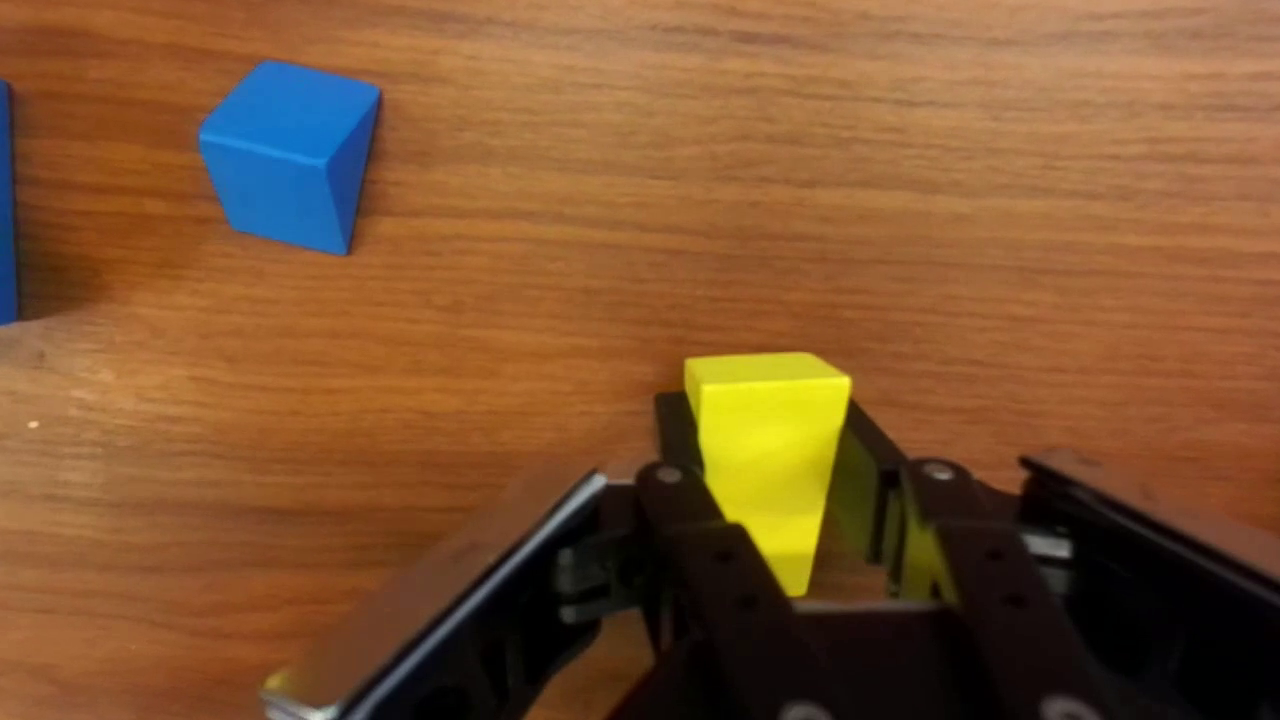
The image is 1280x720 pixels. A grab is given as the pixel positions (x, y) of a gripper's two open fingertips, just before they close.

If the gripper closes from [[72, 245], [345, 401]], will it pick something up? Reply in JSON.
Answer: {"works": false, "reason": "misses"}

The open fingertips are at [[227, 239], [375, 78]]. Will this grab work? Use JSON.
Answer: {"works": false, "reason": "slips"}

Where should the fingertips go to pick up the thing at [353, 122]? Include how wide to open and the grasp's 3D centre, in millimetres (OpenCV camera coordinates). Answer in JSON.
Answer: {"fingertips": [[192, 131], [410, 185]], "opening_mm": 54, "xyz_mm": [-81, -49, 175]}

